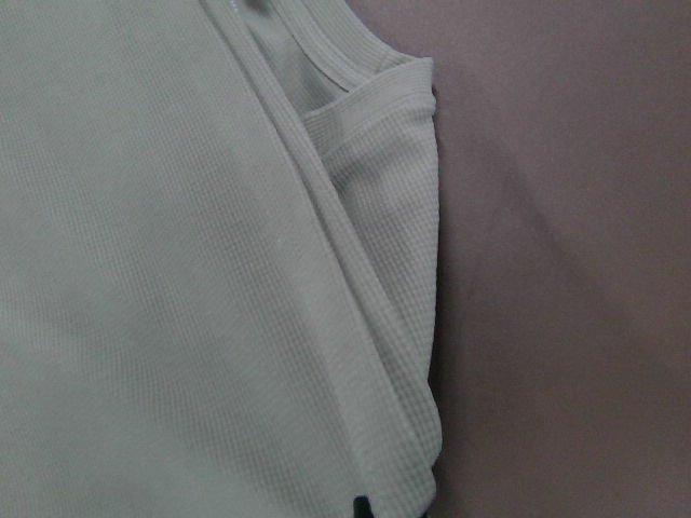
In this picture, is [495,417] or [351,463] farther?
[495,417]

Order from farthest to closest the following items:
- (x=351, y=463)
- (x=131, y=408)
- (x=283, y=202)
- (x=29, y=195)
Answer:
(x=29, y=195) > (x=131, y=408) > (x=283, y=202) > (x=351, y=463)

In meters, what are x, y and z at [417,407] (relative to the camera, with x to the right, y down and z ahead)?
(0.022, 0.048, 0.159)

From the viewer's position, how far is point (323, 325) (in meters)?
0.170

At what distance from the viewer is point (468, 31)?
20.6 cm

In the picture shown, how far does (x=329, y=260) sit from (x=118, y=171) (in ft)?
0.390

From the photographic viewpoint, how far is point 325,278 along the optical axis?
0.564ft

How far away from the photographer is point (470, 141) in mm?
201

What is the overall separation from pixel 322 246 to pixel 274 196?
3.1 cm

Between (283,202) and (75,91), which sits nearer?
(283,202)

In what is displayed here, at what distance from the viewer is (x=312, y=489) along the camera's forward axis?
17.1 centimetres

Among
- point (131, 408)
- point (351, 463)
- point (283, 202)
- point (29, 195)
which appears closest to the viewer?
point (351, 463)

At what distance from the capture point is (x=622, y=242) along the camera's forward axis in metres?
0.185

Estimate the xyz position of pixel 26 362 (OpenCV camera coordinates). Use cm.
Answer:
(-14.3, 4.7, 22.3)

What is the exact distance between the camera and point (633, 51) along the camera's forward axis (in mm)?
190

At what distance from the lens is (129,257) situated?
0.720ft

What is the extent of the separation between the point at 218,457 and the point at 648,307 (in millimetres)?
168

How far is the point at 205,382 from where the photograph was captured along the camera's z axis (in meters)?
0.197

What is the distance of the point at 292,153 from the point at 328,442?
4.20 inches

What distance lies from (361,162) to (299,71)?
0.176ft

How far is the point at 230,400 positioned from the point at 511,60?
174mm

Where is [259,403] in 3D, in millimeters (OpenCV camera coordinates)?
(-32, 54, 184)

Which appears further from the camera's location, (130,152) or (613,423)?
(130,152)
